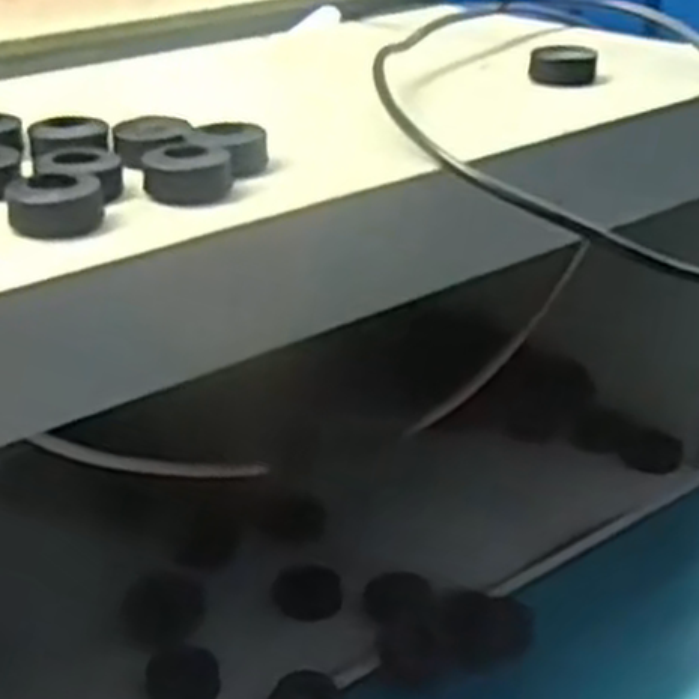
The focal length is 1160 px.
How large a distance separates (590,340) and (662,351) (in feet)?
0.195

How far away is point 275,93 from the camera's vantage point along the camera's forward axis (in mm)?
751

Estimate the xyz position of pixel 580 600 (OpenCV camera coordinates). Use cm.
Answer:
(13.9, 15.2, 70.0)

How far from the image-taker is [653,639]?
2.212 ft

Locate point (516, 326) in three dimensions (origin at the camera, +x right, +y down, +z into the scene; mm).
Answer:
(103, -13, 733)

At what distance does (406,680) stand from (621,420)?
1.093 ft

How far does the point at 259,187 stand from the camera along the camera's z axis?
0.521 m

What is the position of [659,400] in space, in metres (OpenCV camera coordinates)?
(0.220, 0.037, 0.839)

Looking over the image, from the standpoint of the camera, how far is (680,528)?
0.772m

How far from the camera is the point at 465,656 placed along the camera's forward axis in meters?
0.645

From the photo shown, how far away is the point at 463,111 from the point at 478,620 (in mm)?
298

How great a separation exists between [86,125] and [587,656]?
39.7 centimetres

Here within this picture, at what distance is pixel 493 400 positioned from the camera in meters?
0.845

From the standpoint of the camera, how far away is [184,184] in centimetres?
50.3

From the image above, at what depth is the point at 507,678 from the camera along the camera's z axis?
0.633 metres

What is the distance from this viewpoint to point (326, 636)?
0.639 m
